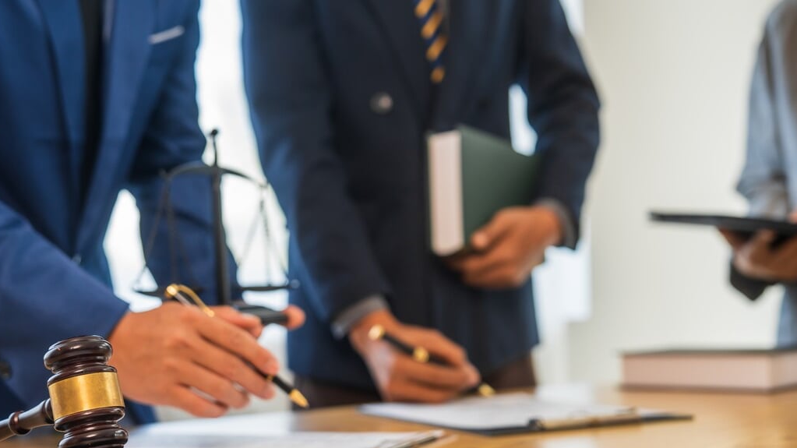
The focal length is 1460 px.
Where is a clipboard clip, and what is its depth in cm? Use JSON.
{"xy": [587, 421], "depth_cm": 121.1}
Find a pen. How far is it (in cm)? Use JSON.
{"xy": [198, 302], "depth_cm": 113.3}
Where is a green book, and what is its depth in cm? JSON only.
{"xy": [472, 183], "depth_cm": 151.8}
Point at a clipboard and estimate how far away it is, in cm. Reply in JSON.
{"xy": [517, 415], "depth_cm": 125.4}
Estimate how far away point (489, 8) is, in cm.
166.3
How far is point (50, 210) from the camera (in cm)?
128.4
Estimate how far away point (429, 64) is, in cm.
162.9
